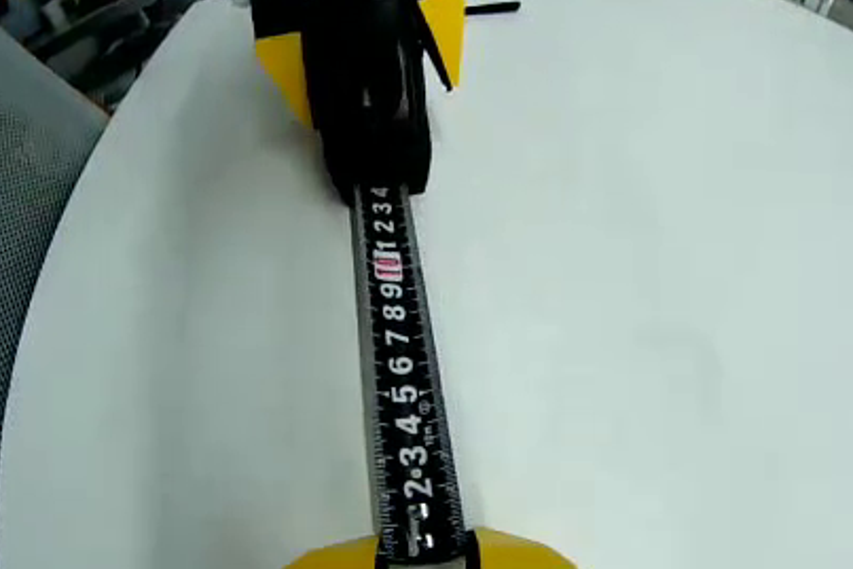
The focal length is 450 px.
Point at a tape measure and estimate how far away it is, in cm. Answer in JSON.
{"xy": [422, 531], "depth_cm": 11.1}
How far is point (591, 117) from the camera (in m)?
0.21
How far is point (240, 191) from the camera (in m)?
0.20
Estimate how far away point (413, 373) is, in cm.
13.7
